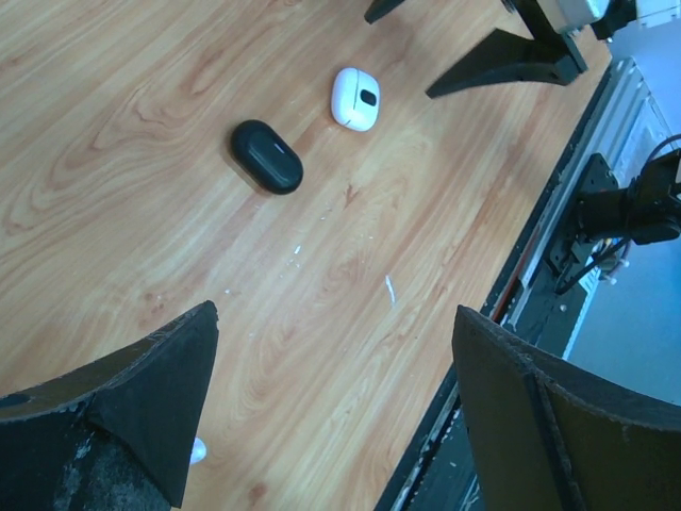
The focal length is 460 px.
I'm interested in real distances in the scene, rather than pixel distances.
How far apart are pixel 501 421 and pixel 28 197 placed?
314mm

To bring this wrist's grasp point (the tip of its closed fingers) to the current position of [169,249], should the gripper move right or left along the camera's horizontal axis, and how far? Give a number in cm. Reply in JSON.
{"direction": "left", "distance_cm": 12.4}

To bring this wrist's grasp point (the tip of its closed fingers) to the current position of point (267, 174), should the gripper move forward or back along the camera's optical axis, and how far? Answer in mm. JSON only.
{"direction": "forward", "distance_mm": 214}

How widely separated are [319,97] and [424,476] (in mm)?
381

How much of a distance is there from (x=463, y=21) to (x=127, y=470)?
1.862 ft

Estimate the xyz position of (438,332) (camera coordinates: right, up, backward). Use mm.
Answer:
(102, -80, -477)

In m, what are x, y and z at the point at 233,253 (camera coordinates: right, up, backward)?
(-0.085, 0.001, -0.365)

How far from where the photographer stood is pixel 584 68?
0.315 m

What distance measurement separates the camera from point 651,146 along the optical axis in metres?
0.744

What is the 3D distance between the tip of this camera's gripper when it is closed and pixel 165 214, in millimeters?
233

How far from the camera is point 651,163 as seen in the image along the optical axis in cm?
53.5

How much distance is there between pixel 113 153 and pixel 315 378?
0.780 ft

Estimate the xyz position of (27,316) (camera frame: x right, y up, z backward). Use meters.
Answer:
(-0.200, -0.039, -0.289)

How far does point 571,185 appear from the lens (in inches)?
24.20

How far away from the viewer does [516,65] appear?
33.8cm

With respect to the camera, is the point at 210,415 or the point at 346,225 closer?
the point at 210,415

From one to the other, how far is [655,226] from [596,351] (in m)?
0.199

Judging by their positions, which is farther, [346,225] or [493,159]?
[493,159]

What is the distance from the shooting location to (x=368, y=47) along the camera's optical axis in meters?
0.449

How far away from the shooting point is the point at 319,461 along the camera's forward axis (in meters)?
0.395

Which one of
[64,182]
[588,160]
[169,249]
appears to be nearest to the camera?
[64,182]

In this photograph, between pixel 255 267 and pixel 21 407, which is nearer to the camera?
pixel 21 407

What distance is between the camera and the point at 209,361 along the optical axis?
141 mm

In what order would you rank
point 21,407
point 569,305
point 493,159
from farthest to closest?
point 569,305
point 493,159
point 21,407

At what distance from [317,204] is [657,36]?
64.2cm

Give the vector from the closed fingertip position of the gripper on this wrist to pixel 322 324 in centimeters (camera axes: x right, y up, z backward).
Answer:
(-1.3, -4.1, -25.5)

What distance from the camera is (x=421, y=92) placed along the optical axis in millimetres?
484
